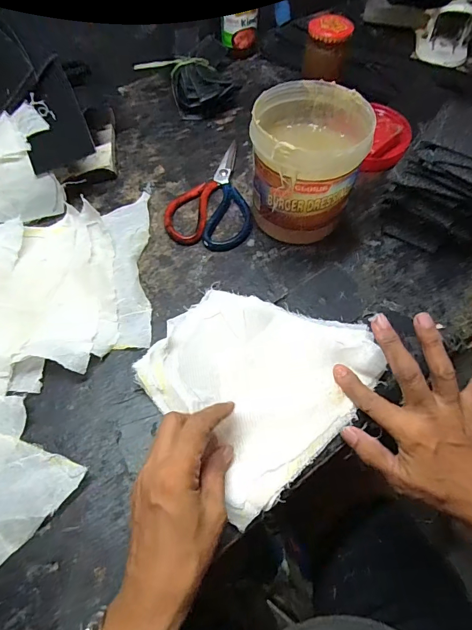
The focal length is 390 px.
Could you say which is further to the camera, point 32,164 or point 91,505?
point 32,164

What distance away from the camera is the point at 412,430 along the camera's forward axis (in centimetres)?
30.4

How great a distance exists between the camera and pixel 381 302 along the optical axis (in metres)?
0.414

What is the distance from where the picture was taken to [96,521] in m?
0.305

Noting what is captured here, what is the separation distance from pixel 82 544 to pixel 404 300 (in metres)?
0.375

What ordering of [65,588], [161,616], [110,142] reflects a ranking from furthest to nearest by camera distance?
[110,142] > [65,588] > [161,616]

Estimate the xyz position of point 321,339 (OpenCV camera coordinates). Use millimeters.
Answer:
(84, 24, 382)

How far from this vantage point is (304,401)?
35.2 centimetres

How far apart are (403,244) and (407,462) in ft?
0.839

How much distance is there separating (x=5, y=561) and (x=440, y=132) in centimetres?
53.1

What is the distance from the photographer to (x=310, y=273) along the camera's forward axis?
1.427 ft

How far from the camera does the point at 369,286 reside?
0.425 metres

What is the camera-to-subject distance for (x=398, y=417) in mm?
312

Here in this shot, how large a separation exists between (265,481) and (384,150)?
45.1 cm

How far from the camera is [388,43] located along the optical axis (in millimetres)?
690

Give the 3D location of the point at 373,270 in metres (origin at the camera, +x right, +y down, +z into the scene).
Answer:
(0.154, -0.050, 0.435)

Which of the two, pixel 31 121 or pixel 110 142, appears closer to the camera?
pixel 31 121

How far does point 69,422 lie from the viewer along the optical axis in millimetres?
346

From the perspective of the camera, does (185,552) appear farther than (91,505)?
No

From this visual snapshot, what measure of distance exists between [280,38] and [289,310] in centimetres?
52.4

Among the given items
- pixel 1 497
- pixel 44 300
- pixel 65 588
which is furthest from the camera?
pixel 44 300

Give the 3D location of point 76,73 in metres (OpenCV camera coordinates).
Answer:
(-0.185, -0.281, 0.450)

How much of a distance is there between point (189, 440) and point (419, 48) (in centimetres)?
77.3
